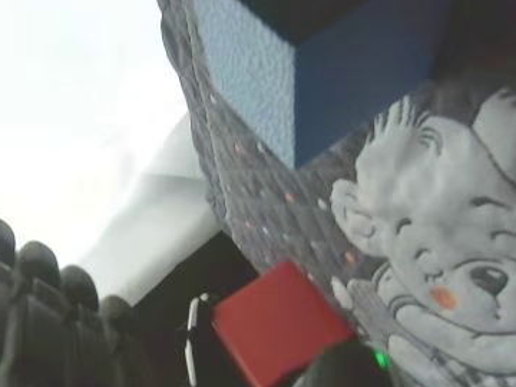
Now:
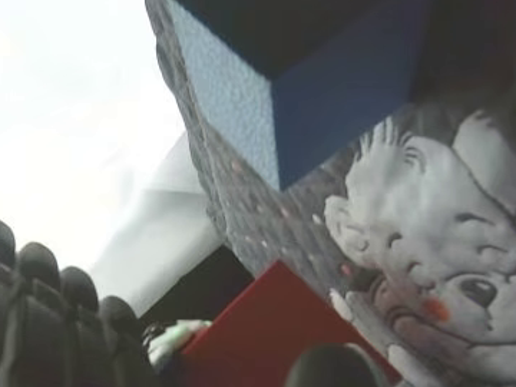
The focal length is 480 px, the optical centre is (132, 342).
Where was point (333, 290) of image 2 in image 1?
[334, 278]
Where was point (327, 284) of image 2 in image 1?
[329, 272]
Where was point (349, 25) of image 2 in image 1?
out of view
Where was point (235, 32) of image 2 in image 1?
out of view
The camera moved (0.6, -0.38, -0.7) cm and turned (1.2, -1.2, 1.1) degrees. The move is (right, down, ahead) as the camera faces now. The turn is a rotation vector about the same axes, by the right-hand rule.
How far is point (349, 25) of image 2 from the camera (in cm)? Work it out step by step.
Same point in image 1: out of view, so can't triangulate
Estimated depth ≈ 14.0 cm
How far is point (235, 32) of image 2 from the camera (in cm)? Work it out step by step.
Same point in image 1: out of view, so can't triangulate
Estimated depth ≈ 15.0 cm
